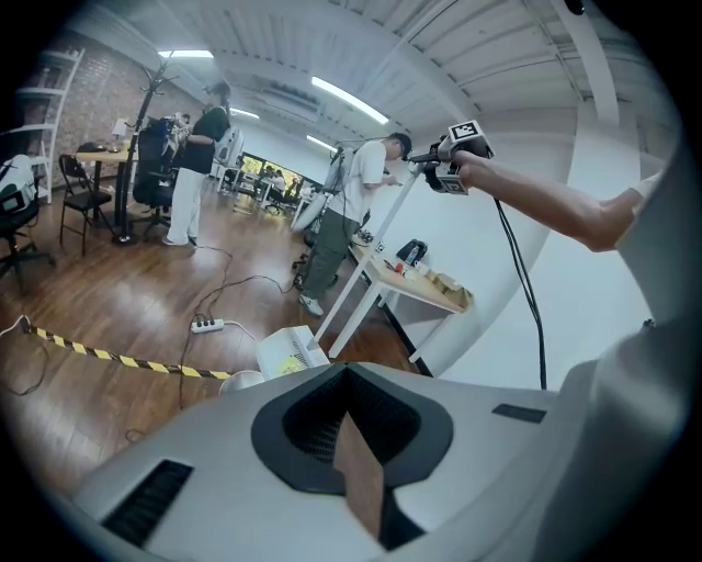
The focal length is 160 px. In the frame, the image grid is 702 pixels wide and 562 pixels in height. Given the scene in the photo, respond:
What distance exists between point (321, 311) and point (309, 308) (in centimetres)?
12.4

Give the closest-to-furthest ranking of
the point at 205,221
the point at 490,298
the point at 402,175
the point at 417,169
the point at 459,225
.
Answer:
the point at 417,169 → the point at 490,298 → the point at 459,225 → the point at 205,221 → the point at 402,175

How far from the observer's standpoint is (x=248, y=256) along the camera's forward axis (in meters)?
1.805

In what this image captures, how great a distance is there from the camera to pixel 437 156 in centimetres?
31.1

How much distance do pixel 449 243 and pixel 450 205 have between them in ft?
1.677

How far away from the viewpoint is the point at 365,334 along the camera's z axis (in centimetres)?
162.5

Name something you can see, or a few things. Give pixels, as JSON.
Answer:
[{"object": "dustpan", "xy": [289, 352]}]

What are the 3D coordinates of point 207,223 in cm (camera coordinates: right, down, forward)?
(-205.9, -75.9, 196.0)

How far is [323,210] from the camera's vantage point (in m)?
1.349

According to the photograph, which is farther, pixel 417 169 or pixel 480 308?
pixel 480 308

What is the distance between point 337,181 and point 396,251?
152.5cm

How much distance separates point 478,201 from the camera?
4.581 ft

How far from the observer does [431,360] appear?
1408mm

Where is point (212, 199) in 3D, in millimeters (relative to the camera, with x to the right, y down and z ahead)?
(-2991, -1674, 2874)

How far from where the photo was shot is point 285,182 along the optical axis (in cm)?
408.9

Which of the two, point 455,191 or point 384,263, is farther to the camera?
point 384,263

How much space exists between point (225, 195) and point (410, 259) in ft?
15.217

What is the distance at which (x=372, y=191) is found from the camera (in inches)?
48.53
